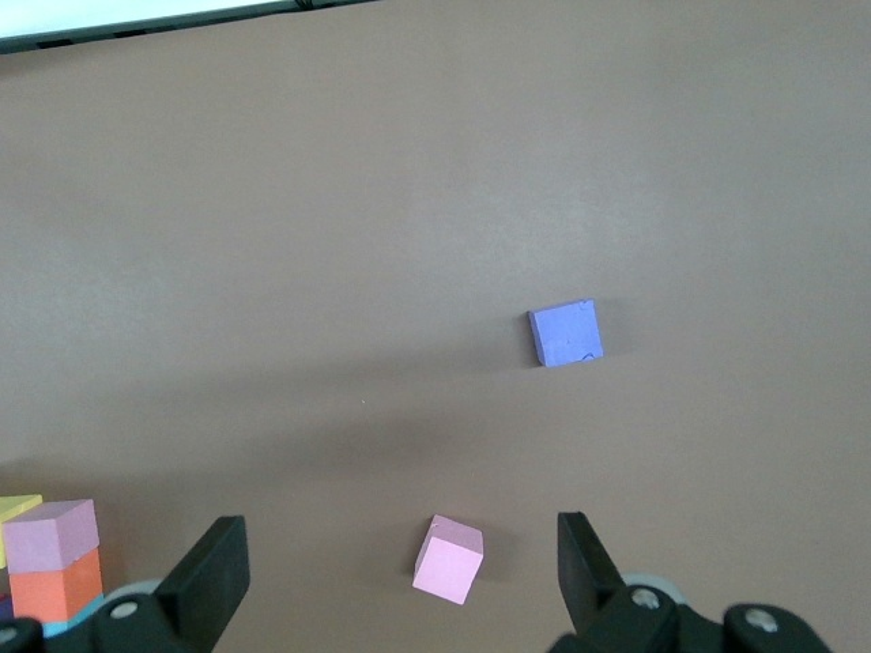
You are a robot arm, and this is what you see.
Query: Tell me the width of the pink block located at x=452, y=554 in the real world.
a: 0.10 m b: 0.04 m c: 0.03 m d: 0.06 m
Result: d
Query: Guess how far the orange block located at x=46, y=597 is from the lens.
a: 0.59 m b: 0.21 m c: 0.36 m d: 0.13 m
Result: a
